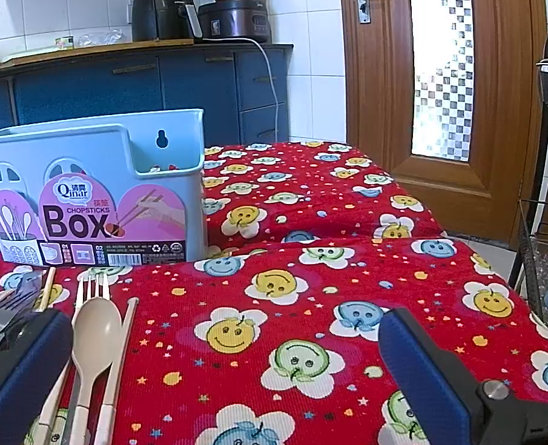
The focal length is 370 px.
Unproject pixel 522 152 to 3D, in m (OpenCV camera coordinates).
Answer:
(1.002, -0.256, 1.219)

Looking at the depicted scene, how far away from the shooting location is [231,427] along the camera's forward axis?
0.455 feet

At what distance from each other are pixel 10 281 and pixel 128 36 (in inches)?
58.51

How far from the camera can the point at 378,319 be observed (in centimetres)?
19.9

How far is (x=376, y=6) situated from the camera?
1.28 metres

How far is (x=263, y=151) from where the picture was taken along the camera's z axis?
0.55 meters

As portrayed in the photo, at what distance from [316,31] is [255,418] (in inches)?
64.72

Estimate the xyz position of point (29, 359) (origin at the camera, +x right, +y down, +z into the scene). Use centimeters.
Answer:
(-5.8, 3.4, 7.1)

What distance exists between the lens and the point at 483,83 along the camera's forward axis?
1.21 meters

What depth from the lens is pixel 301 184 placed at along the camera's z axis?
0.41 metres

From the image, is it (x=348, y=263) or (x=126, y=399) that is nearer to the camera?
(x=126, y=399)

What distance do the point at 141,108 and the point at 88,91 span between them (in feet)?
0.63

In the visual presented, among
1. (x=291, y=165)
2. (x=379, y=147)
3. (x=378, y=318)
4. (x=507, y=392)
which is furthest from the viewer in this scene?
(x=379, y=147)

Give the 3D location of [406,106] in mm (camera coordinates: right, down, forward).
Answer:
(552, -463, 1400)

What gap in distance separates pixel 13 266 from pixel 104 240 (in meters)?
0.09

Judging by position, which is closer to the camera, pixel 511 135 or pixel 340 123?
pixel 511 135

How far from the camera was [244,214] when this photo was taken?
13.35 inches

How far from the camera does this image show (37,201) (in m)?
0.24

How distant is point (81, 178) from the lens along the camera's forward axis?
0.775ft

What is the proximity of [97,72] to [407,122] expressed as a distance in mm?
1172

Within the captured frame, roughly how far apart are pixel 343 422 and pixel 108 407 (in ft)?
0.34

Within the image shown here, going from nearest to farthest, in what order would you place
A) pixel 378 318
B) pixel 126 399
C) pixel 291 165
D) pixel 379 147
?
pixel 126 399 < pixel 378 318 < pixel 291 165 < pixel 379 147
